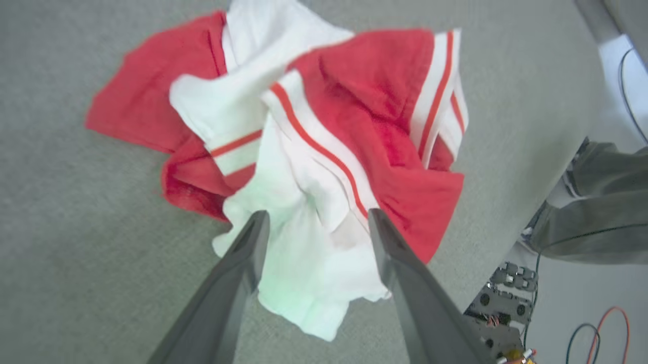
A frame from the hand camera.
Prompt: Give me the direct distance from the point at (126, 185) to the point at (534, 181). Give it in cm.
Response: Approx. 39 cm

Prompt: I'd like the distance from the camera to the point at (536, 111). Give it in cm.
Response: Approx. 29 cm

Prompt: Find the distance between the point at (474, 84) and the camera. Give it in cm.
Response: Approx. 25 cm

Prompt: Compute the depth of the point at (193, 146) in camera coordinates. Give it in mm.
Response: Approx. 150 mm

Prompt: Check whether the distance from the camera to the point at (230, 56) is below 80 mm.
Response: Nope

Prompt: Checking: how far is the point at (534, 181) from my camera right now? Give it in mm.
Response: Approx. 277 mm

